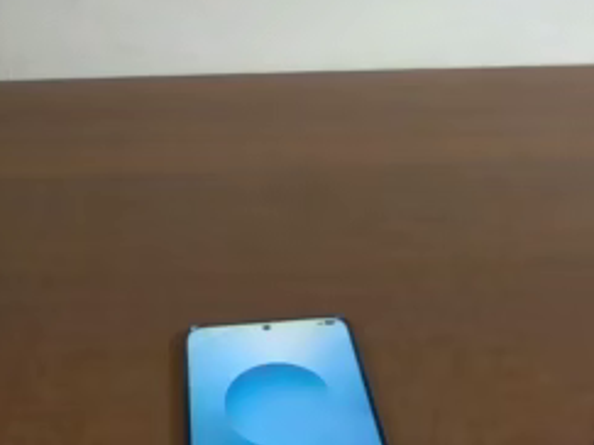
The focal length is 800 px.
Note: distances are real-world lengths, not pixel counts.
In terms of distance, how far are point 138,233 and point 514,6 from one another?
0.355m

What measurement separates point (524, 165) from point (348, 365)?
225 mm

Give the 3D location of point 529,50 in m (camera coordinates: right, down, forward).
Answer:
(0.181, -0.136, 0.634)

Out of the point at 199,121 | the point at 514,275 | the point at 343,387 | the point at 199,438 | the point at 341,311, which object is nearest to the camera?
the point at 199,438

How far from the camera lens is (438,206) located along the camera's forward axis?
1.525 ft

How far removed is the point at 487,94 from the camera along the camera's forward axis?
59.6cm

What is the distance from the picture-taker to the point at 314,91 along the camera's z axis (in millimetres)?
592

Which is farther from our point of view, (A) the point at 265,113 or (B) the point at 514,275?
(A) the point at 265,113

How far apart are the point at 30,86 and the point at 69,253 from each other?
0.227 metres

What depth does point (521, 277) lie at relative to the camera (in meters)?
0.412

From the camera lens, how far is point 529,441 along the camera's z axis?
0.324 m

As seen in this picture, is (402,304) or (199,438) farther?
(402,304)

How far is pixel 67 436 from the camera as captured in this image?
0.313 metres

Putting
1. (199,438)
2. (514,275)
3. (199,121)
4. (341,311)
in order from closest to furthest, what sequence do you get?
(199,438) < (341,311) < (514,275) < (199,121)

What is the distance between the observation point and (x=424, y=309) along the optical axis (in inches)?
15.30

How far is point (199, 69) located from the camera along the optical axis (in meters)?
0.608

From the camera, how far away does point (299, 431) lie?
31.5cm

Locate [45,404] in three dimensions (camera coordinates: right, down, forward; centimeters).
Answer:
(-10.5, 7.5, 32.6)

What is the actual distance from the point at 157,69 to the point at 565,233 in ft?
1.058

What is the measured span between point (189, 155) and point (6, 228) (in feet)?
0.417

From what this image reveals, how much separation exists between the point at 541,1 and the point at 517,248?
26.4 centimetres

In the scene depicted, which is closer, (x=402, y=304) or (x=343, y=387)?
(x=343, y=387)

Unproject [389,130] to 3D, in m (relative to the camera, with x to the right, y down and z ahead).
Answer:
(0.062, -0.062, 0.542)
